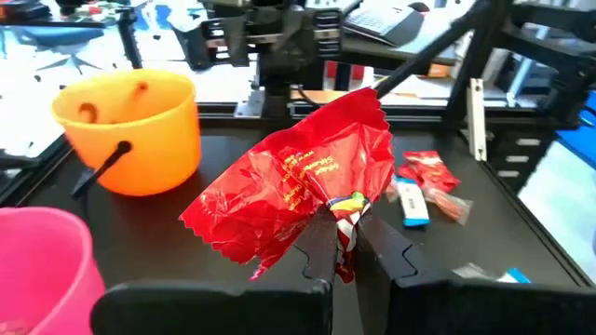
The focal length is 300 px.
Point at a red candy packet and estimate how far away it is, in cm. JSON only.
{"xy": [319, 163], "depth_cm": 10.2}
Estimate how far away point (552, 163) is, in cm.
198.2
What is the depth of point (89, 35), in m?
2.418
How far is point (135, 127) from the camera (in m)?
0.337
